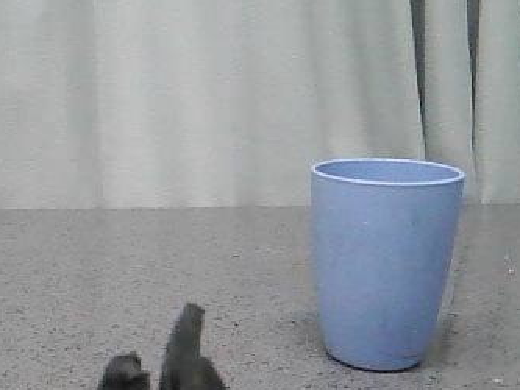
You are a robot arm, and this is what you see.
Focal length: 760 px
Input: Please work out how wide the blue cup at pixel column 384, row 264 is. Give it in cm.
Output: 6.9 centimetres
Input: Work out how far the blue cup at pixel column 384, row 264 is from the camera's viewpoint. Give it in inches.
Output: 15.2 inches
